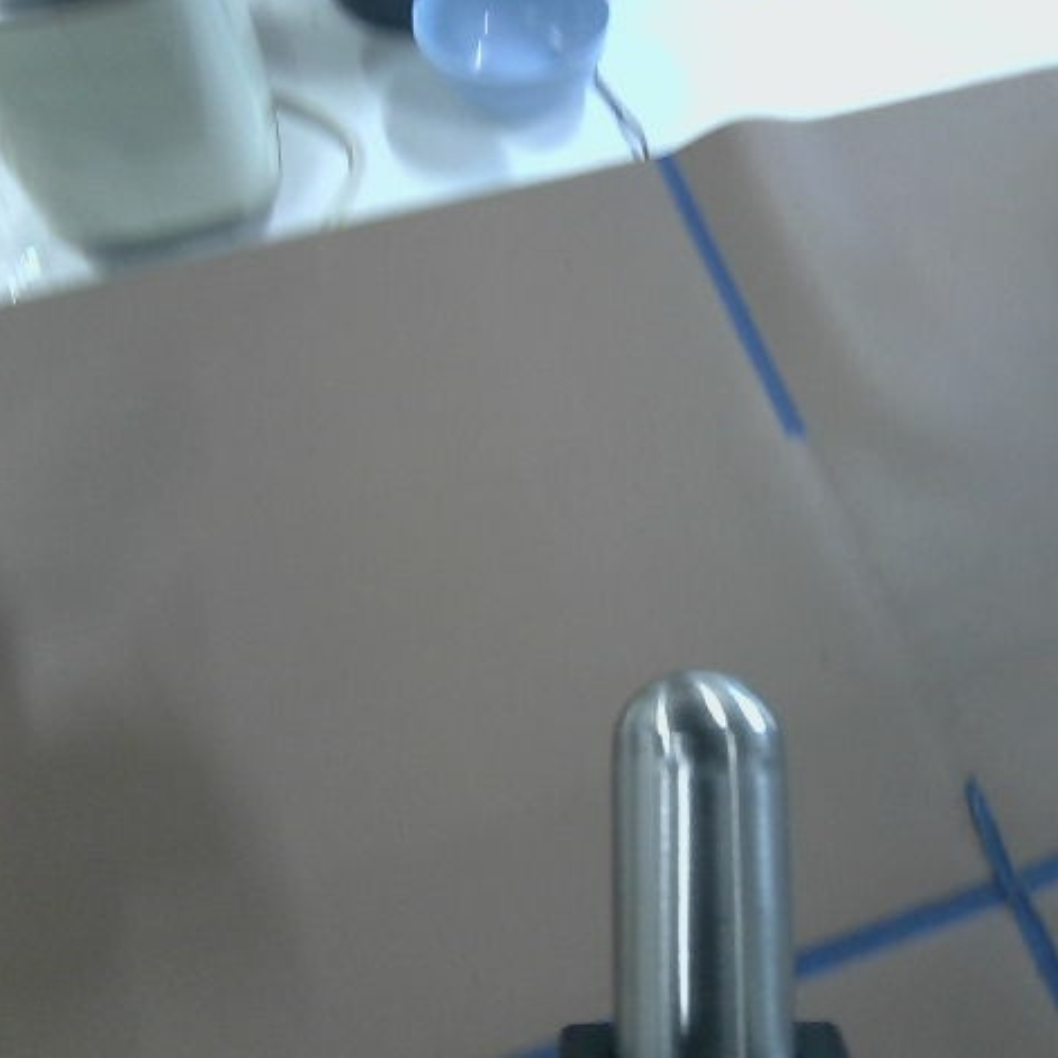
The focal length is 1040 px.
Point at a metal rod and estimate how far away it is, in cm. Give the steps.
Location: (704, 879)
Edge pixels: (616, 864), (787, 864)
Apparent span = 787 - 616 = 171 px
Physical span: about 2.2 cm
Depth = focal length * physical span / apparent span = 1040 * 2.2 / 171 = 13.4 cm
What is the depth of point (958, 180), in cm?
58.0
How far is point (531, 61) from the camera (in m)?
0.74
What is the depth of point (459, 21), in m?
0.72
